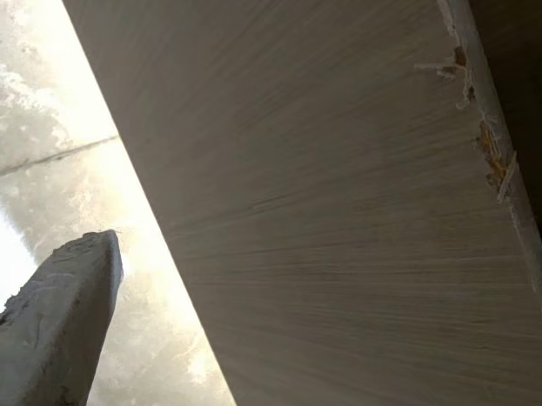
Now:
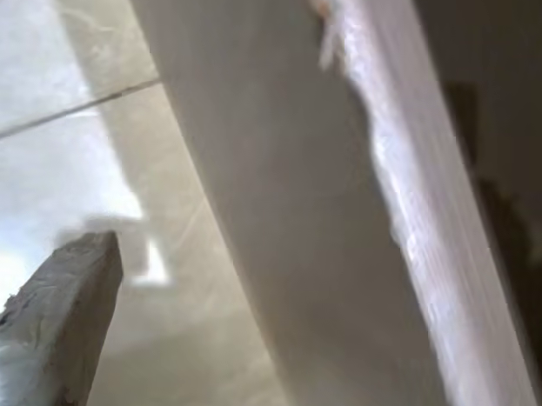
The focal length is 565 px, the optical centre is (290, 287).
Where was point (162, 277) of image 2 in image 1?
out of view
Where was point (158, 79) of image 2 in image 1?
out of view
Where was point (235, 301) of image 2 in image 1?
out of view
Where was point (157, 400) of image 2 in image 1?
out of view
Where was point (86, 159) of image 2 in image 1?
out of view
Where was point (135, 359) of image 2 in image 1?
out of view
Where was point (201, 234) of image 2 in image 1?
out of view
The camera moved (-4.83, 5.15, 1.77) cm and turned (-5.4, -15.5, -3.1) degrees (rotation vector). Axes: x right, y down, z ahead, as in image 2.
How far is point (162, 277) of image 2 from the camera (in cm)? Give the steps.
Match in image 1: out of view, so can't triangulate
Depth ≈ 52.8 cm
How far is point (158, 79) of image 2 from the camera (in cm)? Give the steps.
Match in image 1: out of view, so can't triangulate
Depth ≈ 50.8 cm
